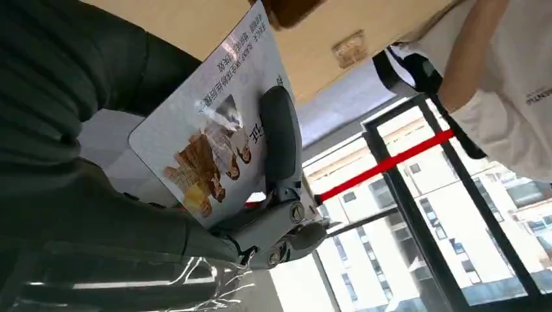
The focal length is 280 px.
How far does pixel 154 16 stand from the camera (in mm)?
304

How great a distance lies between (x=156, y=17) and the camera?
30.5 cm

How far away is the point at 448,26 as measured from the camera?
1.931ft

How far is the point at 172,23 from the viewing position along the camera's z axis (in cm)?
32.1

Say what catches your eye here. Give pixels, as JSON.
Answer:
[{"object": "card", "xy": [209, 130]}]
